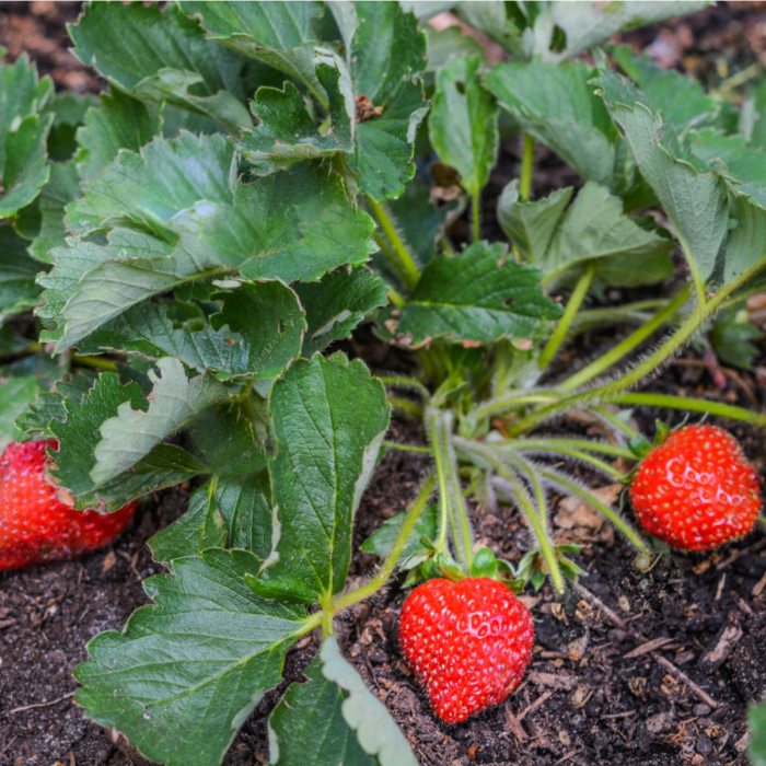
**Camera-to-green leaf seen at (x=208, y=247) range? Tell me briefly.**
Looks like 33.3 cm.

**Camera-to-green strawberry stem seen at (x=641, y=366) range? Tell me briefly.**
Looks like 38.1 cm.

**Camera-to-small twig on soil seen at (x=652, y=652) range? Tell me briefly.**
Looks like 36.7 cm.

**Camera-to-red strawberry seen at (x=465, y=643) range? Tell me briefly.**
Looks like 33.2 cm.

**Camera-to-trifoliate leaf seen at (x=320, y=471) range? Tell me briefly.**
Looks like 33.3 cm.

